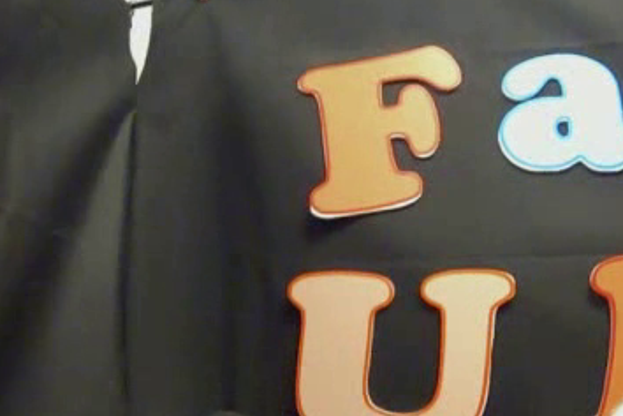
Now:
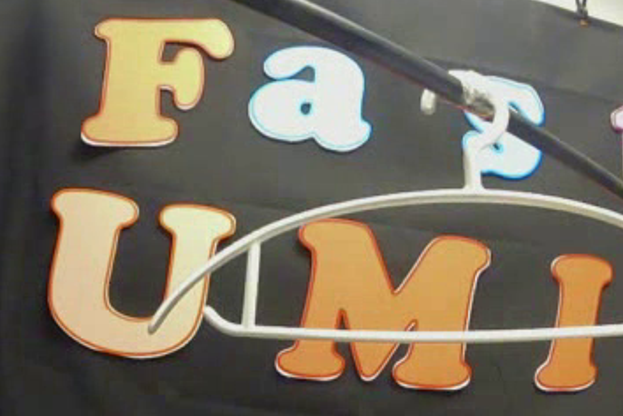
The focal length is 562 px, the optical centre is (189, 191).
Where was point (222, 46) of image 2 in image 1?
[448, 75]
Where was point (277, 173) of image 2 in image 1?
[548, 212]
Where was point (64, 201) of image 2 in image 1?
[302, 289]
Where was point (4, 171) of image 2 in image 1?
[225, 263]
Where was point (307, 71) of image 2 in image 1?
[551, 85]
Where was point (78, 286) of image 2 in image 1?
[332, 385]
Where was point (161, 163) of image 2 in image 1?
[410, 225]
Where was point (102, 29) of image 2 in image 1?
[307, 82]
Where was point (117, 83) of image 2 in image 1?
[339, 141]
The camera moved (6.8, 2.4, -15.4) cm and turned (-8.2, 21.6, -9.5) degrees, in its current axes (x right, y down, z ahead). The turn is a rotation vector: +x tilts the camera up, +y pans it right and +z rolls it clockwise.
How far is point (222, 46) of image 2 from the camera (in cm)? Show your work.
Same point in image 1: (448, 75)
Lens distortion: too large to triangulate
Depth ≈ 105.6 cm
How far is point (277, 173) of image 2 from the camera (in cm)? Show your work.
Same point in image 1: (548, 212)
Lens distortion: too large to triangulate
Depth ≈ 96.2 cm
